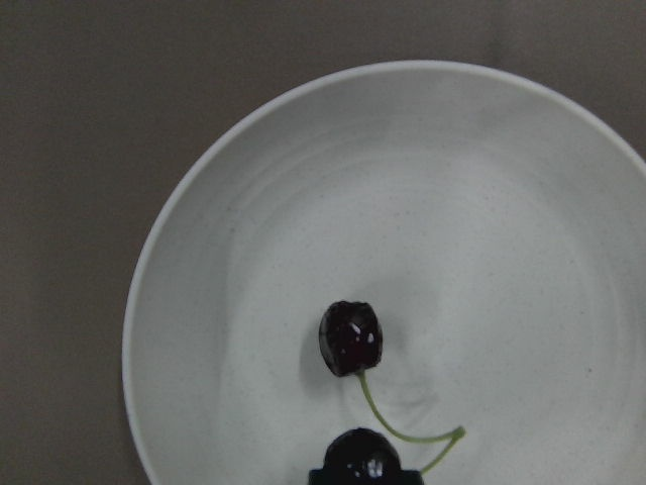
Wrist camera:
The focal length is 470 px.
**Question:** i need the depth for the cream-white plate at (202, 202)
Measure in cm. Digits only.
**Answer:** 15.9

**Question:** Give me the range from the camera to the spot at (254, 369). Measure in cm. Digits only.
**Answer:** 18.1

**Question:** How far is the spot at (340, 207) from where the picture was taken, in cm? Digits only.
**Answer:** 17.7

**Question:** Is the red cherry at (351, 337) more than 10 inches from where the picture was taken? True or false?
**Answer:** false

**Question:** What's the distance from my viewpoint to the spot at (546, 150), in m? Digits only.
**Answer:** 0.161

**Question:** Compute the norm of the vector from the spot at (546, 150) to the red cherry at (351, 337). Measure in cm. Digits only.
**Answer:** 9.3

